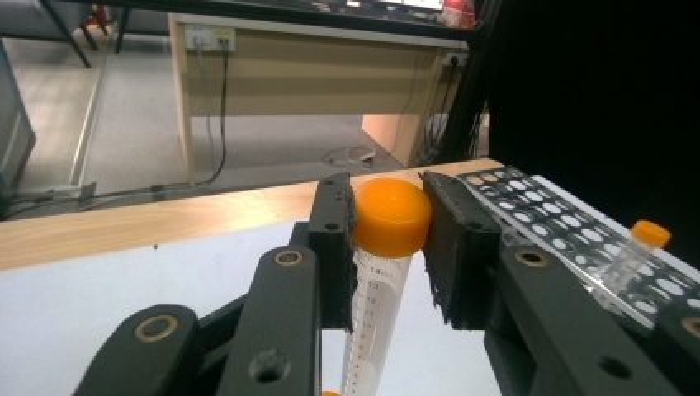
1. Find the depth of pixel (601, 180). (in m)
The depth is 1.095 m.
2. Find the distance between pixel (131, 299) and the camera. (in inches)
About 11.4 in from the camera.
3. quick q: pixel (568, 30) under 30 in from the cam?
Nope.
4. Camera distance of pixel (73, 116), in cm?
It's roughly 200.2 cm from the lens.
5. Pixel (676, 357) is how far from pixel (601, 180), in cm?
Somewhere around 127.0 cm.
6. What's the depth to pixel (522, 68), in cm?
The camera is 131.2 cm from pixel (522, 68).
